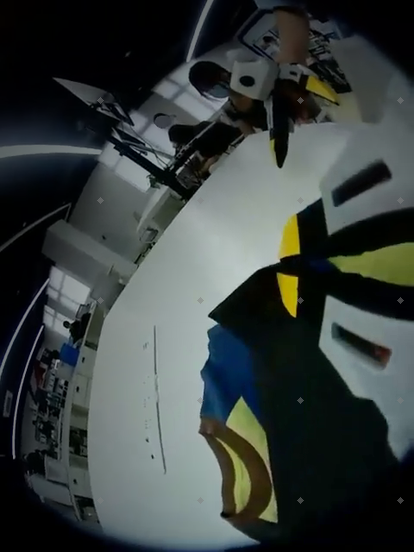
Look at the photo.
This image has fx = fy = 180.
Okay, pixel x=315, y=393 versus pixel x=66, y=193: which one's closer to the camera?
Pixel x=315, y=393
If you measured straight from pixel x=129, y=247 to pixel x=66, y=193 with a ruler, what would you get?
2.32 m
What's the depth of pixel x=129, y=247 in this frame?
4.71 m
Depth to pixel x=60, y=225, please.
3.29 m
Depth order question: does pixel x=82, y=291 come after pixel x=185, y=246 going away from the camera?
Yes
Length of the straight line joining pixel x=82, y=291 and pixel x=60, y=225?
2.08 m
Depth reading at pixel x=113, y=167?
3.63 m
